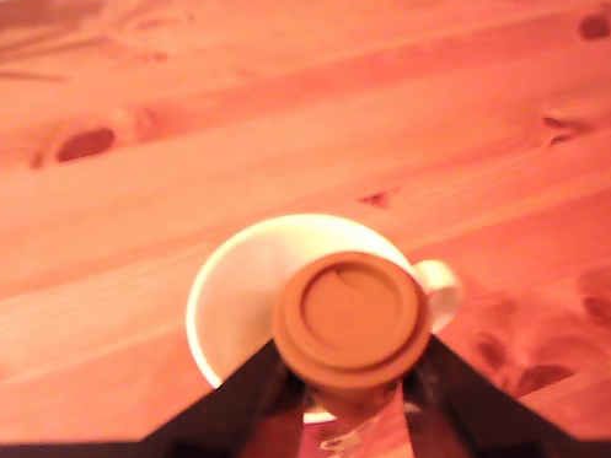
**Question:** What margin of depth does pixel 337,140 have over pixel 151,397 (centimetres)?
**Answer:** by 10.9 centimetres

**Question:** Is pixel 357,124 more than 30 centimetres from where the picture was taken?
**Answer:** Yes.

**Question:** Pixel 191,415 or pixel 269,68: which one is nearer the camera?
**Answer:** Pixel 191,415 is closer to the camera.

